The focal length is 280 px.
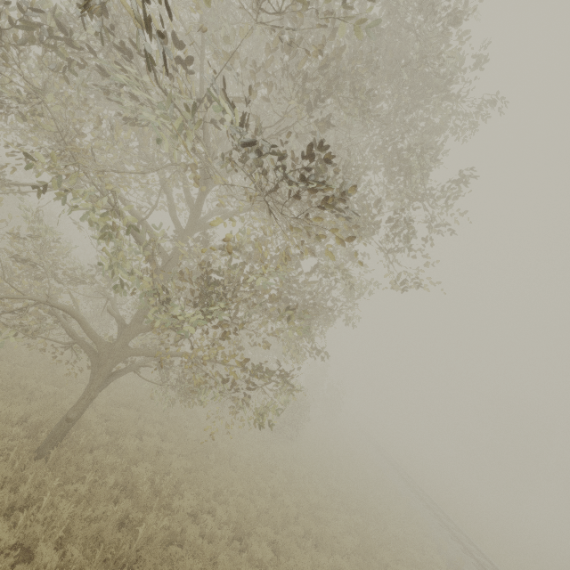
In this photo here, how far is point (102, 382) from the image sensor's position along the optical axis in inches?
328

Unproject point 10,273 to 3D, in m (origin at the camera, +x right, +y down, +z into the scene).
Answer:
(-10.12, -0.41, 10.49)

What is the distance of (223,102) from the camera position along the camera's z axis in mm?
2838

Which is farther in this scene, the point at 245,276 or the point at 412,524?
the point at 412,524

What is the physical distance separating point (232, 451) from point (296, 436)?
7882 mm

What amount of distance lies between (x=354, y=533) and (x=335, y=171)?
1540 centimetres

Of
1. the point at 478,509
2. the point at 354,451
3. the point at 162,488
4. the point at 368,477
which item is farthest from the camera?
the point at 478,509

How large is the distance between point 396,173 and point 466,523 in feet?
98.9

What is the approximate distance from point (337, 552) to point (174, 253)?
12.5m

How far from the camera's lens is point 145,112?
189 inches

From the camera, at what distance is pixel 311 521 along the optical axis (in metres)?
11.2

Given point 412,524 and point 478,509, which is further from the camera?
point 478,509

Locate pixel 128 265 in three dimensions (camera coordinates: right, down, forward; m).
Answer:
(-2.96, -0.36, 5.40)

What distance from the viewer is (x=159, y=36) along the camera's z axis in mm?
2299

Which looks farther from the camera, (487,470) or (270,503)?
(487,470)

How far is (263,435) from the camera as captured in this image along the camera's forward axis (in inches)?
734

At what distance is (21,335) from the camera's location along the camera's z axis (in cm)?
1378

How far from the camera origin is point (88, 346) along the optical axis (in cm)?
841

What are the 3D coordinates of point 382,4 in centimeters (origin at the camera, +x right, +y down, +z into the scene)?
(262, -752, 765)

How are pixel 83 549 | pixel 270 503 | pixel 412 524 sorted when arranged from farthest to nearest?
1. pixel 412 524
2. pixel 270 503
3. pixel 83 549

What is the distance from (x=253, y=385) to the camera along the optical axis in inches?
295
